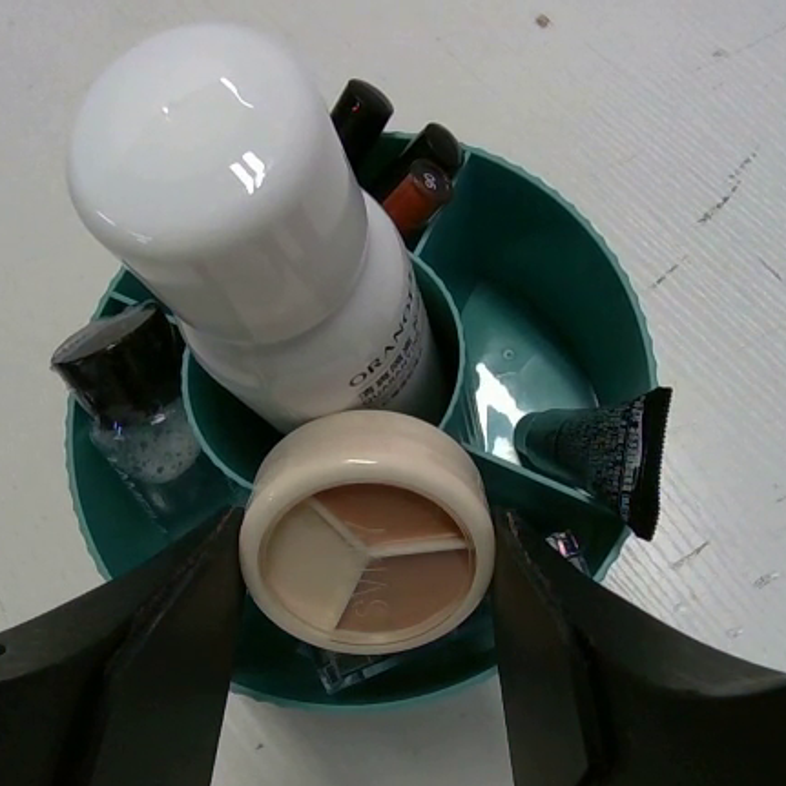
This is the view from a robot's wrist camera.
Laterally, the white bottle seen at (x=210, y=177) lies away from the gripper tips by 16 millimeters to the left.
From the fingertips, the distance to the round beige compact seen at (x=369, y=524) comes to 13 millimeters.
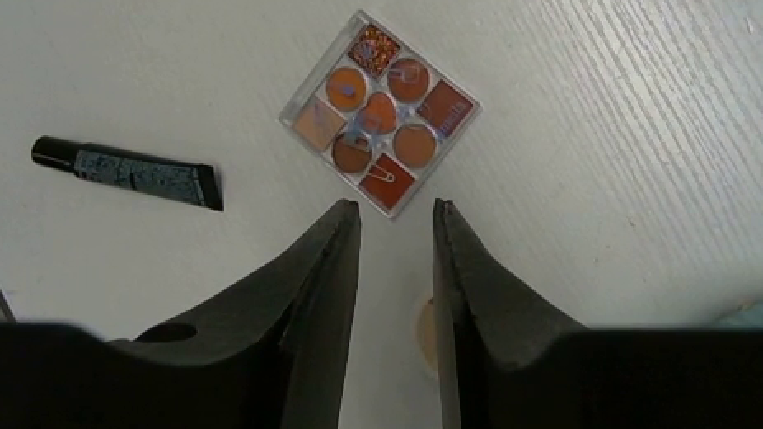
Laterally, the square palette seen at (x=376, y=109) lies away from the gripper tips by 15 millimeters to the left.
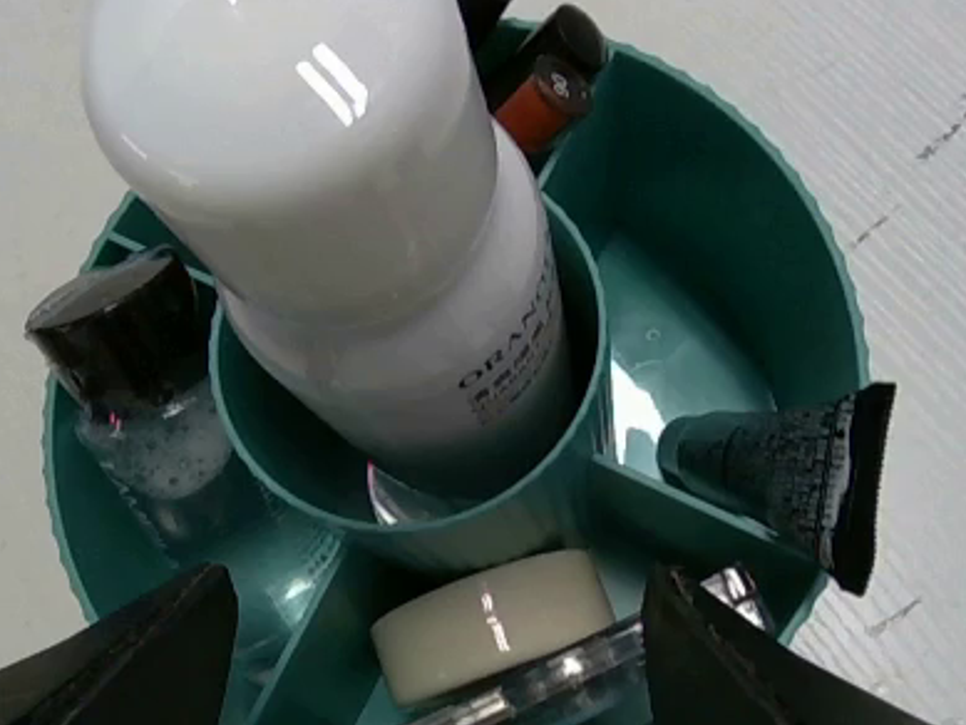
Laterally, the teal round cup seen at (x=291, y=450) lies away from the gripper tips by 25 millimeters to the left.
